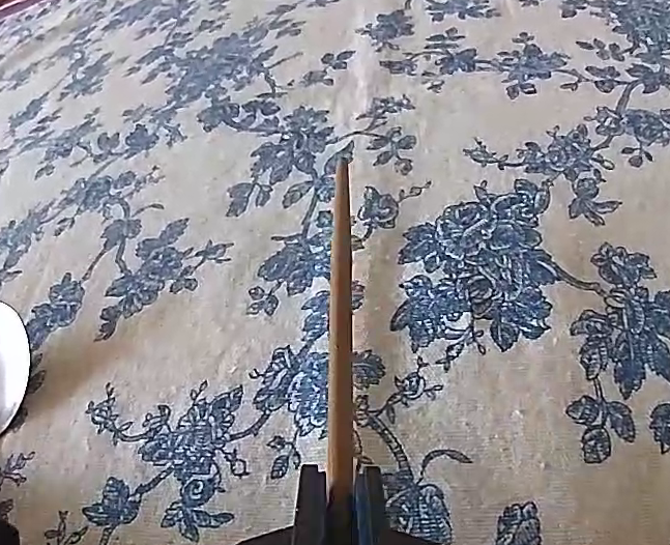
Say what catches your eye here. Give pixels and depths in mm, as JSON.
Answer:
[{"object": "brown wooden chopstick", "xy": [341, 307], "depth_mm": 162}]

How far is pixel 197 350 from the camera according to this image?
19.0 centimetres

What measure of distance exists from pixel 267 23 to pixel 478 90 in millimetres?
159

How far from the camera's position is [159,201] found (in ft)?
0.824

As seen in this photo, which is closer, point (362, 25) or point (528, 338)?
point (528, 338)

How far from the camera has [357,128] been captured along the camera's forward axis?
253 mm

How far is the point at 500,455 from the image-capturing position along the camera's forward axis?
0.472 ft

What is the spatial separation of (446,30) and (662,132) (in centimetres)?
12.9

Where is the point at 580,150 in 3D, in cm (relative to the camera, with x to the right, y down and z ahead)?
(8.8, -4.5, 21.5)

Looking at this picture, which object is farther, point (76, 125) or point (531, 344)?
point (76, 125)

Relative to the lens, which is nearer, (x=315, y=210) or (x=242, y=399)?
(x=242, y=399)

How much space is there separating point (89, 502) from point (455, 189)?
15.3 centimetres

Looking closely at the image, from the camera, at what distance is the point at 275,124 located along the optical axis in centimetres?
27.2

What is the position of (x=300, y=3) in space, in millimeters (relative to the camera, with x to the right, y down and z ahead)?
(-21, -167, 370)

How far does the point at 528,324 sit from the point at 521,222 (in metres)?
0.041

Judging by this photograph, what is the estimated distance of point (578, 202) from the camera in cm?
19.7

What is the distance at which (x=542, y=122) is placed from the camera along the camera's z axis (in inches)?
9.08

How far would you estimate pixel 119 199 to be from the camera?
26.1 centimetres
